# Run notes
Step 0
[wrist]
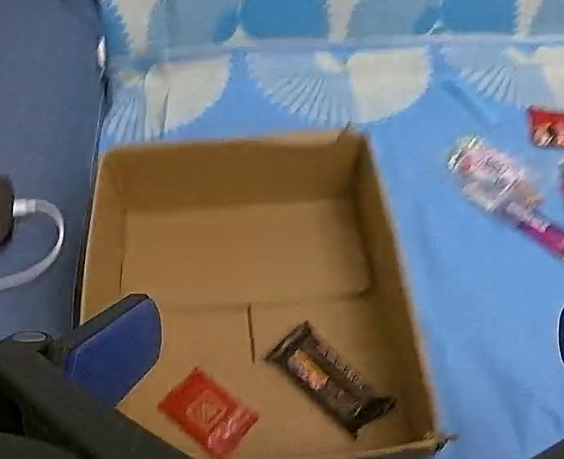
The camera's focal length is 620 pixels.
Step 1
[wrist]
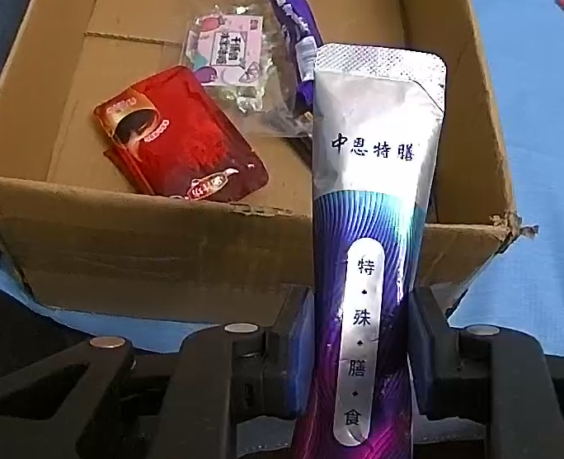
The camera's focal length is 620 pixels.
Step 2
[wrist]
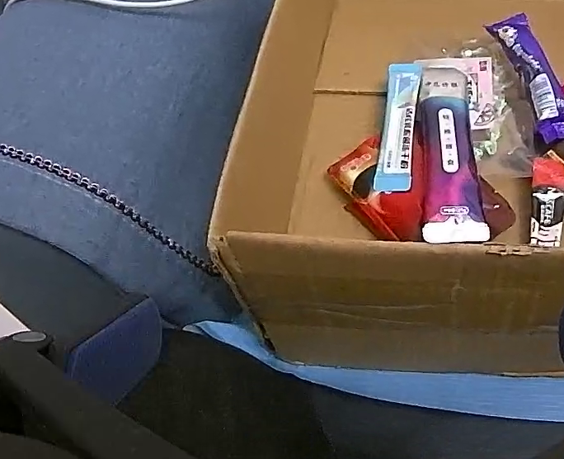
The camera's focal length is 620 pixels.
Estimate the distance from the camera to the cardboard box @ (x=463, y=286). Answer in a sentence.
Seen from the camera, the cardboard box @ (x=463, y=286) lies at a depth of 28.2 cm.
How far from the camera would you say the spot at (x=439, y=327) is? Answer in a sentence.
The z-distance from the camera to the spot at (x=439, y=327) is 31.7 cm.
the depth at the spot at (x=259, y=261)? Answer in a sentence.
Along the camera's viewing axis, the spot at (x=259, y=261) is 29.9 cm out.
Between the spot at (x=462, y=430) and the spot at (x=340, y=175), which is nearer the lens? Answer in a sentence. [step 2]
Comparing how far the spot at (x=340, y=175) and the spot at (x=462, y=430) are from the camera, the nearer is the spot at (x=462, y=430).
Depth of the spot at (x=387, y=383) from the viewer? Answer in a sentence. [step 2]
The spot at (x=387, y=383) is at a depth of 36.6 cm.
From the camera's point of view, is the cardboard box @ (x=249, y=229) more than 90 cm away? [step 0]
nope
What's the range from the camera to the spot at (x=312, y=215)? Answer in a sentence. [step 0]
Seen from the camera, the spot at (x=312, y=215) lies at a depth of 69.3 cm.
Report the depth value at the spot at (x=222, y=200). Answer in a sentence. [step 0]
From where the picture was taken, the spot at (x=222, y=200) is about 70.0 cm away.
